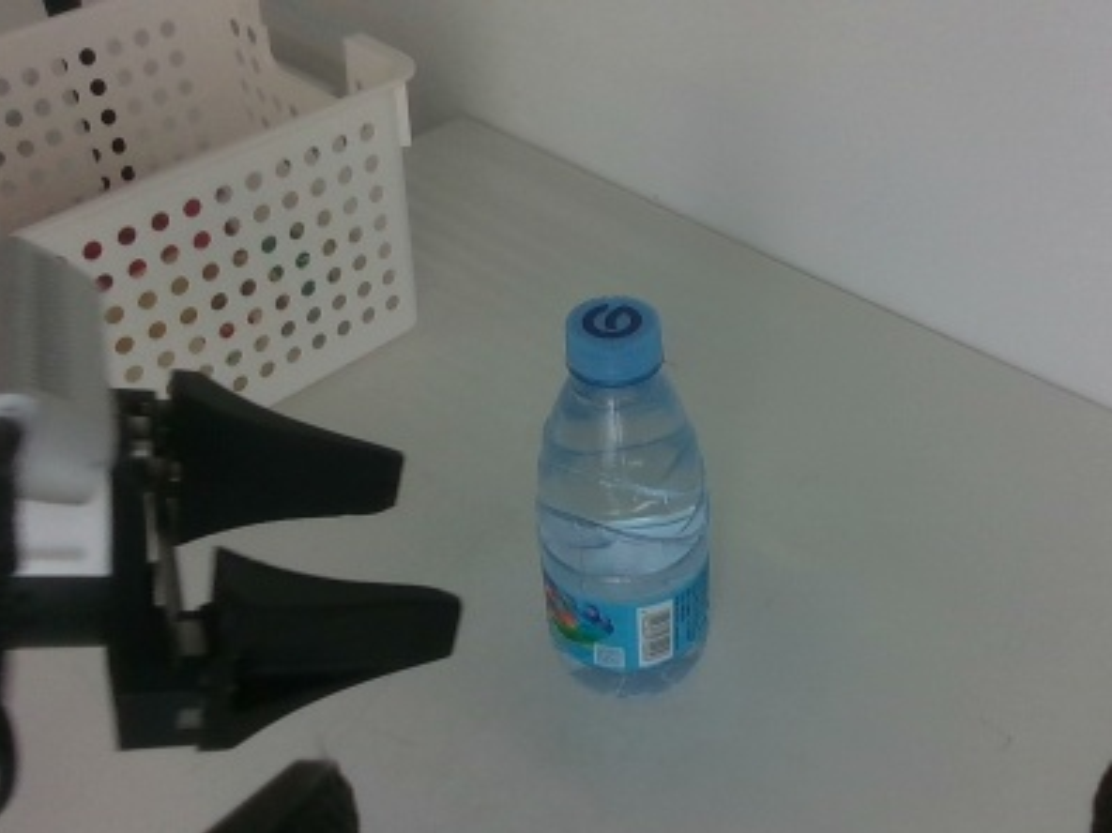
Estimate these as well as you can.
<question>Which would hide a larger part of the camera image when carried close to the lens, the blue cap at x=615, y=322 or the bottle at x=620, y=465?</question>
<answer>The bottle.</answer>
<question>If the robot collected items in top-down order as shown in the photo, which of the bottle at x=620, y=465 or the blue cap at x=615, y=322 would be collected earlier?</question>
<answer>The blue cap.</answer>
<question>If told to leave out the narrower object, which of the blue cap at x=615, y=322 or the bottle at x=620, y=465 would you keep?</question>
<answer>The bottle.</answer>
